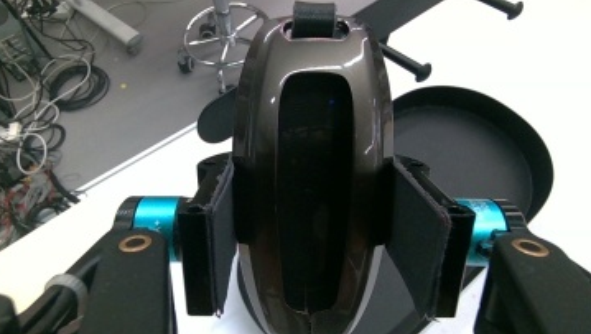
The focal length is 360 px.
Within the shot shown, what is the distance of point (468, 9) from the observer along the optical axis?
46.3cm

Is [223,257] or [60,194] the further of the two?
[60,194]

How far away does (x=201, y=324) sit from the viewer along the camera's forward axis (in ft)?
0.903

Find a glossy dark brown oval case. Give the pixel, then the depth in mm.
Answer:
(305, 165), 77 mm

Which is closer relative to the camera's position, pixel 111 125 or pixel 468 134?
pixel 468 134

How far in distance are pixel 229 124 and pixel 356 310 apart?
0.307ft

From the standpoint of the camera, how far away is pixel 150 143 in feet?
3.725

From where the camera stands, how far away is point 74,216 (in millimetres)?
343

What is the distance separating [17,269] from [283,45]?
0.372 metres

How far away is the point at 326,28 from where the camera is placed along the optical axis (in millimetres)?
75

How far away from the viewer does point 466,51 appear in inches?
16.61

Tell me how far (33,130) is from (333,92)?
1.407 metres

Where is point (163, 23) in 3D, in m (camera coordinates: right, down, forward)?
(-0.540, -0.587, 1.425)

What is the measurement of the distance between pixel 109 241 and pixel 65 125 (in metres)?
1.352

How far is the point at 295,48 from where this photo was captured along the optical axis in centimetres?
7.3

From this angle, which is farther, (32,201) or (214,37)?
(214,37)

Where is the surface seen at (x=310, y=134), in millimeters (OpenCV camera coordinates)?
(3, -7, 76)

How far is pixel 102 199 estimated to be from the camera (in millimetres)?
351
